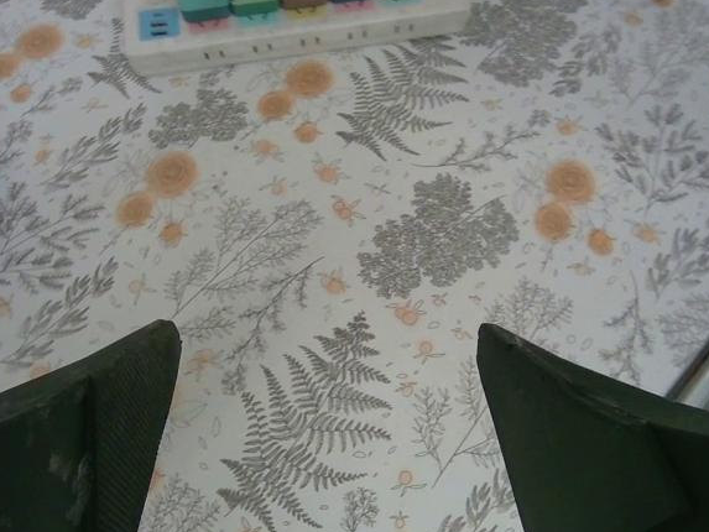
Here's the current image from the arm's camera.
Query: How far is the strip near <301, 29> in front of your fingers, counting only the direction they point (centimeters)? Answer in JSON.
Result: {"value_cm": 34.6}
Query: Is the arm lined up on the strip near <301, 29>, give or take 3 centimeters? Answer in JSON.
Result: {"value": false}
